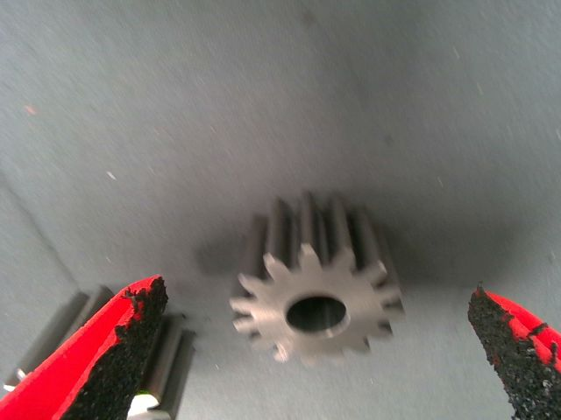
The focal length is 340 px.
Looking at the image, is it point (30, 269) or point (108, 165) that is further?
point (30, 269)

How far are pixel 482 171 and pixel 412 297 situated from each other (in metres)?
0.050

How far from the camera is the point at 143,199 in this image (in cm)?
9.6

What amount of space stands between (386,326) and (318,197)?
0.038 meters

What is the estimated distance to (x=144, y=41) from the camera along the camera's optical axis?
2.89 inches

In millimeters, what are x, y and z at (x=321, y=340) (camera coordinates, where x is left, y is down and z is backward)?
(-9, 33, -90)

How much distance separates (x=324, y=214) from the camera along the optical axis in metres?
0.093

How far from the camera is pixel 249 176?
0.301ft

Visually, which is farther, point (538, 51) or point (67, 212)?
point (67, 212)

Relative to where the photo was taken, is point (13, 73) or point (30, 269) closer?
point (13, 73)

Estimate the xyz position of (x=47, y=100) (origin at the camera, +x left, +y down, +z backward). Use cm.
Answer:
(5.7, -2.7, -8.0)

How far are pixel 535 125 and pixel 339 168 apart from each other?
0.050 meters

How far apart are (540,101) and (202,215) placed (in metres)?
0.091

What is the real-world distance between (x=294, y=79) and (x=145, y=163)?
4.4 cm

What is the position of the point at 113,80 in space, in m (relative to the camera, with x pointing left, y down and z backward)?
(0.040, -0.031, -0.078)

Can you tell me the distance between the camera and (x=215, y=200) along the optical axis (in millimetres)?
96

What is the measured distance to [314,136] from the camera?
0.282ft

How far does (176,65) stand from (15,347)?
135 millimetres

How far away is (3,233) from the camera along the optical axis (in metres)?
0.102

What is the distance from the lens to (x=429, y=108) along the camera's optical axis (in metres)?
0.082

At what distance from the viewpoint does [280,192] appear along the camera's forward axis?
95 millimetres
